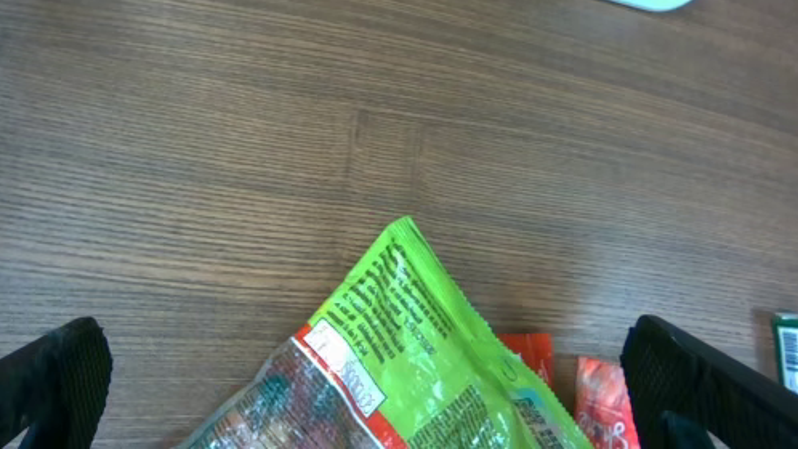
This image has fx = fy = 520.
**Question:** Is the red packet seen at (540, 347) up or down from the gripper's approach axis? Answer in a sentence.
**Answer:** For pointing at the red packet seen at (540, 347), the required vertical shift in the end effector's frame is down.

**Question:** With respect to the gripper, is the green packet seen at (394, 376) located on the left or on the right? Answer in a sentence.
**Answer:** Compared with the jaws, the green packet seen at (394, 376) is off to the right.

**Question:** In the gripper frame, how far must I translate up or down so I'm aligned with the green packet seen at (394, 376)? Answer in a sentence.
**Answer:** The end-effector-frame vertical offset from the gripper line to the green packet seen at (394, 376) comes out to 11.1 cm down.

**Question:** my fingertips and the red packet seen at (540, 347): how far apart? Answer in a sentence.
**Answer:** The red packet seen at (540, 347) sits 20.8 cm from the gripper's fingertips.

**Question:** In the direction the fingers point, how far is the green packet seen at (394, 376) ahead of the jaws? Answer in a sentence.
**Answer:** The fingertips would draw even with the green packet seen at (394, 376) after a forward move of 9.2 cm.

